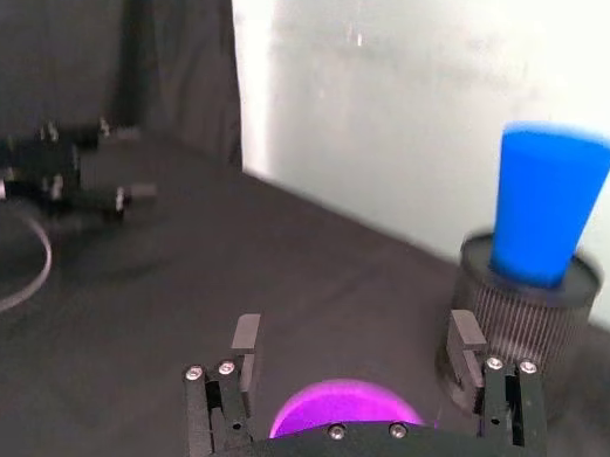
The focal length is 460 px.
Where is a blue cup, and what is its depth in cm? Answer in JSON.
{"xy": [554, 170], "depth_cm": 24.6}
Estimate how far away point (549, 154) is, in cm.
24.5
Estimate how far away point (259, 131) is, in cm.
110.0
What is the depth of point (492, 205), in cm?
75.2
